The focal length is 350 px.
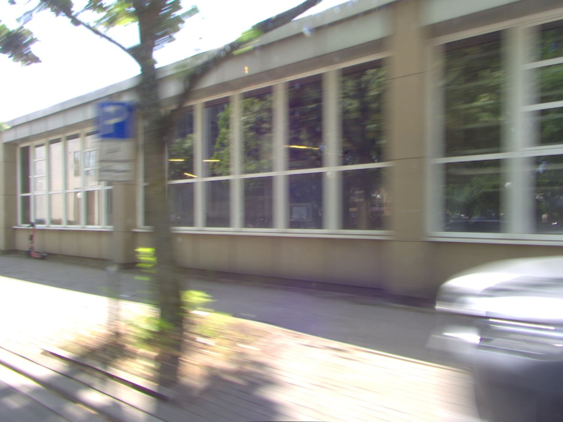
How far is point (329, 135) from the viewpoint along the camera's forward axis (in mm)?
6611

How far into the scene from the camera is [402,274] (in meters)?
5.37

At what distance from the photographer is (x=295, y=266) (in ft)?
22.4

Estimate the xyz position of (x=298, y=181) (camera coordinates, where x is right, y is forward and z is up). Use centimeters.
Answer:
(42, 826, 68)

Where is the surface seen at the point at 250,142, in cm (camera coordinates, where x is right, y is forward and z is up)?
(-119, 1325, 252)

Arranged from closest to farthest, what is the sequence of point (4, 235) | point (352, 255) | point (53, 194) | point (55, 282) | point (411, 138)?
point (411, 138) < point (352, 255) < point (55, 282) < point (53, 194) < point (4, 235)

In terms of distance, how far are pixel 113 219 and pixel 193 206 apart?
2586 millimetres

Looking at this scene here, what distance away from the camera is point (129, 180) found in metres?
3.87

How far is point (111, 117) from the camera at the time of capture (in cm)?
391

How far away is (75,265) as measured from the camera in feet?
33.3

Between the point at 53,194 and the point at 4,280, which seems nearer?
the point at 4,280

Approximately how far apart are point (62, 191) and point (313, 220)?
958cm

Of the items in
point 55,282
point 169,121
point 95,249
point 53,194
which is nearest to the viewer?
point 169,121

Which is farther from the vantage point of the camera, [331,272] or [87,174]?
[87,174]

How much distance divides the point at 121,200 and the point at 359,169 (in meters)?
6.57

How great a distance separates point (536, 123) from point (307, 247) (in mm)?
4097

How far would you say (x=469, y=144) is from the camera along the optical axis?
5649mm

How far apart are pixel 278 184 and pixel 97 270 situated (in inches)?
223

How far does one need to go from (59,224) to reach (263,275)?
8.97 metres

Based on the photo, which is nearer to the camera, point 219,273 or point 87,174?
point 219,273

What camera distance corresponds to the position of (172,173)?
3.99m

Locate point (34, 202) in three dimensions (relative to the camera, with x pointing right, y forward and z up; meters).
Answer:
(-9.38, 13.25, 0.30)

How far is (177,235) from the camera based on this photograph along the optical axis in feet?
13.0
